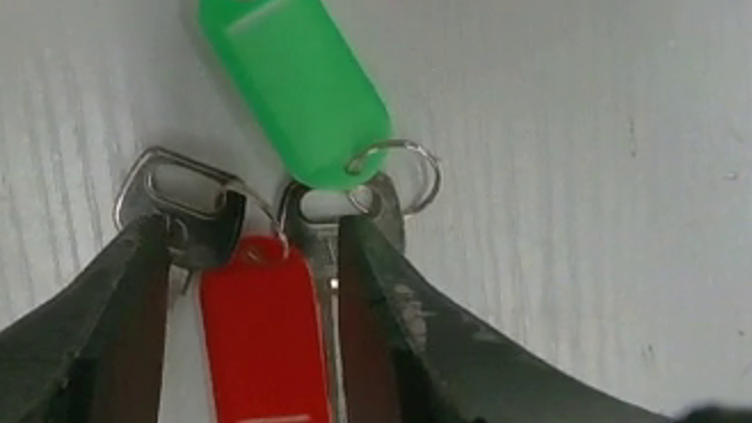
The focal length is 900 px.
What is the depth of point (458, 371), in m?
0.084
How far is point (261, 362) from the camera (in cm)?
17.2
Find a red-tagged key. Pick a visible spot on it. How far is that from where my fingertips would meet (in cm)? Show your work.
Where the fingertips would meet: at (248, 235), depth ≈ 14.9 cm
Red-tagged key: at (261, 316), depth ≈ 17.1 cm
Forward = object depth - fingertip depth = 17.1 - 14.9 = 2.2 cm
Right of the fingertips ≈ 0.2 cm
Down from the fingertips ≈ 1.9 cm
Total distance = √(forward² + right² + down²) = √(2.2² + 0.2² + 1.9²) = 2.9 cm
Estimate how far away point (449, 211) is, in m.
0.174
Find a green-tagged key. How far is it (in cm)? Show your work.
Pixel: (298, 74)
Edges: (247, 99), (344, 39)
Size in pixels = √((344 - 247)² + (99 - 39)²) = 114 px
Physical size ≈ 2.1 cm
Distance = focal length × physical size / size in pixels = 900 × 2.1 / 114 = 16.6 cm
